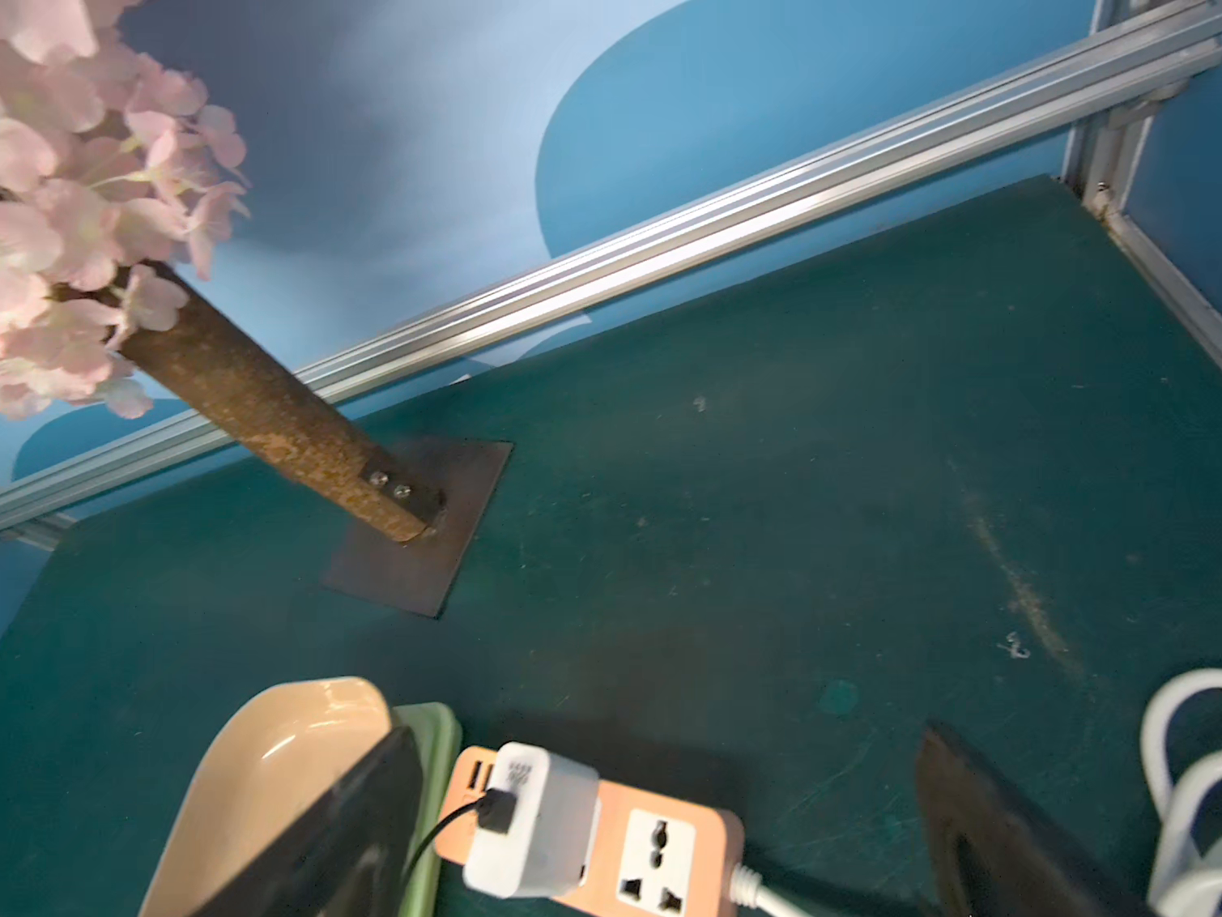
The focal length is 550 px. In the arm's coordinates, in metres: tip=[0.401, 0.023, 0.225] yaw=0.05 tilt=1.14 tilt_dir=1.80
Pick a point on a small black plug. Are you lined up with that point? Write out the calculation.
Small black plug: at (496, 804)
Spot straight below the gripper: (831, 851)
Gap right in the image ~ -0.126 m
Gap up in the image ~ 0.012 m
Image right, in the arm's axes = (cos(yaw), sin(yaw)) = (cos(0.05), sin(0.05)) = (0.999, 0.050)
Image up, in the arm's axes = (-sin(yaw), cos(yaw)) = (-0.050, 0.999)
Move = gap right * image right + gap up * image up = -0.126 * (0.999, 0.050) + 0.012 * (-0.050, 0.999) = (-0.126, 0.006) m
Goal = tip + move = (0.401, 0.023) + (-0.126, 0.006) = (0.275, 0.029) m
Distance to move = sqrt((-0.126)**2 + 0.006**2) = 0.126 m
Lined up (within 0.02 m)? 0.126 >= 0.02, so no
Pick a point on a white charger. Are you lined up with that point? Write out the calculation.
White charger: at (528, 859)
Spot straight below the gripper: (831, 851)
Gap right in the image ~ -0.115 m
Gap up in the image ~ -0.005 m
Image right, in the arm's axes = (cos(yaw), sin(yaw)) = (cos(0.05), sin(0.05)) = (0.999, 0.050)
Image up, in the arm's axes = (-sin(yaw), cos(yaw)) = (-0.050, 0.999)
Move = gap right * image right + gap up * image up = -0.115 * (0.999, 0.050) + (-0.005) * (-0.050, 0.999) = (-0.115, -0.011) m
Goal = tip + move = (0.401, 0.023) + (-0.115, -0.011) = (0.286, 0.012) m
Distance to move = sqrt((-0.115)**2 + (-0.011)**2) = 0.116 m
Lined up (within 0.02 m)? 0.116 >= 0.02, so no
